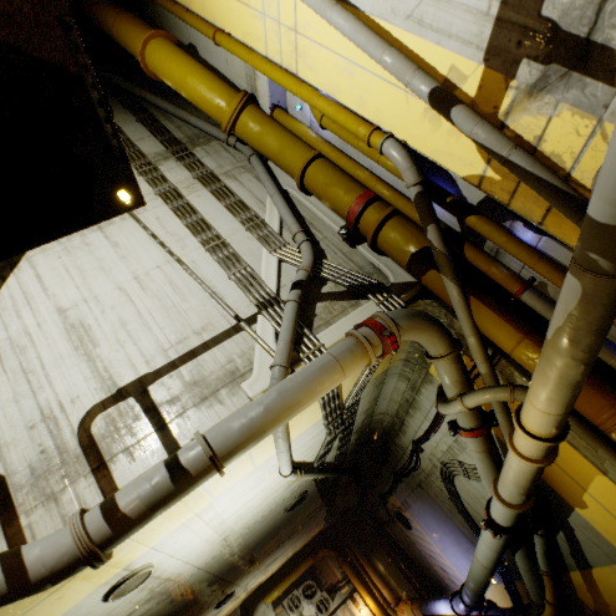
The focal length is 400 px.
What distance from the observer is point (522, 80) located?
13.6 ft

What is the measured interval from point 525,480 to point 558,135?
456cm

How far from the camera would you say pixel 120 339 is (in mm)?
6534

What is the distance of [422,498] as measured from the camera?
12121mm

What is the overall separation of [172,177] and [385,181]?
488cm

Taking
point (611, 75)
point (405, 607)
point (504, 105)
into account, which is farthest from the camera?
point (405, 607)

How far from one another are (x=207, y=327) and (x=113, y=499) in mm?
2826

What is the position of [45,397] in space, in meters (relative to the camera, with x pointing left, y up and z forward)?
(3.73, -1.29, 5.92)

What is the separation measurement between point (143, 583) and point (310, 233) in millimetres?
7285

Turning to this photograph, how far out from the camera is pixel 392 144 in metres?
5.63

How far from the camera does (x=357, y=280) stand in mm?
7138

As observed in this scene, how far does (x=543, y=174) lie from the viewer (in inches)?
158

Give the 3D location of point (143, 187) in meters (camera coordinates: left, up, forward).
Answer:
(3.55, 2.62, 8.96)

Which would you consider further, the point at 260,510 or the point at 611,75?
the point at 260,510

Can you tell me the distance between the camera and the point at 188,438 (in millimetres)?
5524

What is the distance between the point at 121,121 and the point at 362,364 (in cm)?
929

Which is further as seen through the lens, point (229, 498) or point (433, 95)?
point (229, 498)

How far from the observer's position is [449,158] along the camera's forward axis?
17.6 ft

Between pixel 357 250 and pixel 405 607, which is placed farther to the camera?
pixel 405 607

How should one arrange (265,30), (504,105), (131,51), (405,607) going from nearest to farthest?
(504,105) < (265,30) < (131,51) < (405,607)

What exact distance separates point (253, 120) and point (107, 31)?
15.3ft

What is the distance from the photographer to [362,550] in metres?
19.3

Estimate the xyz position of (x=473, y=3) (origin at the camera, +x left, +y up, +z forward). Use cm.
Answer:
(-177, 323, 418)
